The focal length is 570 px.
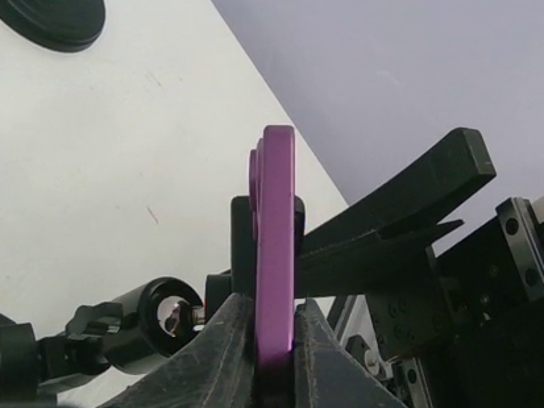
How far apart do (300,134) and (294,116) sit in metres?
0.039

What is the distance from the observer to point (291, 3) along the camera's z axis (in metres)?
0.706

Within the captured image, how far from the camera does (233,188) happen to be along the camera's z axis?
1.899ft

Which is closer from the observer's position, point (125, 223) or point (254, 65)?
point (125, 223)

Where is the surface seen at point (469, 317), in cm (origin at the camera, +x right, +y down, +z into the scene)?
(7.8, 4.5, 22.1)

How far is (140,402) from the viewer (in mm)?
79

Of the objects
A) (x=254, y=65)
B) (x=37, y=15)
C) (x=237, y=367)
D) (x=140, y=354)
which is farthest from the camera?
(x=254, y=65)

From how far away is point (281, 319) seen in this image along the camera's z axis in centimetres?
11.2

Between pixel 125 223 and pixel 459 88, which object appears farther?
pixel 459 88

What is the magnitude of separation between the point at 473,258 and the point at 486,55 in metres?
0.503

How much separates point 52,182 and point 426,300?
0.957ft

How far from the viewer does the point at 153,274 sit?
17.82 inches

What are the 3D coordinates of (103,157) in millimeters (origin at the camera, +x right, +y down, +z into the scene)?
(-133, -36, 461)

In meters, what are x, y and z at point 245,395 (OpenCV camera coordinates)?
(-0.004, 0.029, 0.086)

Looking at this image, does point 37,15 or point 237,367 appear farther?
point 37,15

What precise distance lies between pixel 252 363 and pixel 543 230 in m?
0.143

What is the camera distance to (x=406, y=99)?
0.713 meters

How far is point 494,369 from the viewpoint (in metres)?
0.199

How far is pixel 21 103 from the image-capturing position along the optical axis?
423 mm

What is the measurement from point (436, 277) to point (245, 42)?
58.0cm

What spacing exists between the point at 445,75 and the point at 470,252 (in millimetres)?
507

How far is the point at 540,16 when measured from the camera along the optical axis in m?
0.622

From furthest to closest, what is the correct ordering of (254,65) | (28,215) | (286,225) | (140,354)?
1. (254,65)
2. (28,215)
3. (140,354)
4. (286,225)
